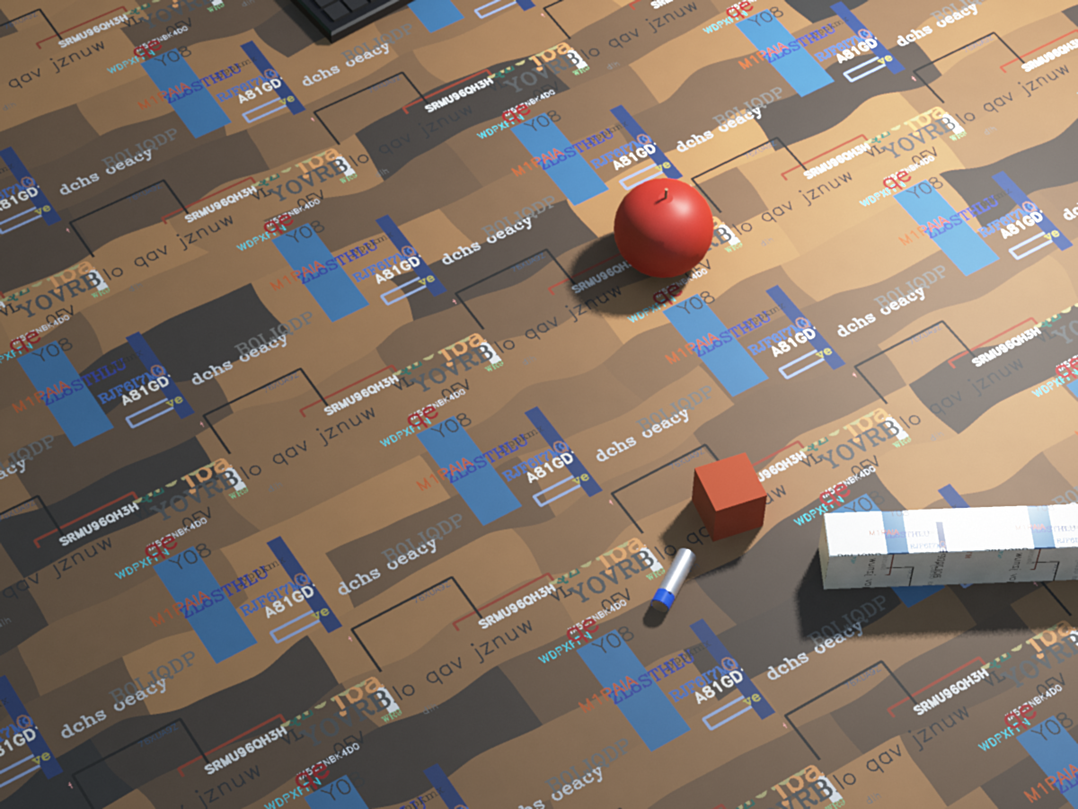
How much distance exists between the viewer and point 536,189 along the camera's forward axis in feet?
7.576

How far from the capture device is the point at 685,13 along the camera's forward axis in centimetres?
242.6

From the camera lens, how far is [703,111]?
2361mm

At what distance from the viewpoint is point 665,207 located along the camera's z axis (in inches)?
86.83

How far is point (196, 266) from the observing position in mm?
2258

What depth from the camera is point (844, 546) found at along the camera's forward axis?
2.054 meters

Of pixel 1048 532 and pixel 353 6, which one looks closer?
pixel 1048 532

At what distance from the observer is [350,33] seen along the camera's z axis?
240.5cm

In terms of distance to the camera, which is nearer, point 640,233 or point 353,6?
point 640,233

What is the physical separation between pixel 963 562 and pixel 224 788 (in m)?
0.555

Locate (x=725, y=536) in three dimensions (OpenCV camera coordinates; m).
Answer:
(0.138, 0.097, 2.109)

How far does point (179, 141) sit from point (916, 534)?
2.306 feet

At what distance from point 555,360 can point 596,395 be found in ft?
0.147

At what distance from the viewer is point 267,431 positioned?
85.19 inches

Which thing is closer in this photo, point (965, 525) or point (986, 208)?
point (965, 525)

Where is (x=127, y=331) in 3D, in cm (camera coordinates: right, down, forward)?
(-32.1, -5.7, 221.9)

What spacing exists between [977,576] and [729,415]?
0.231 m
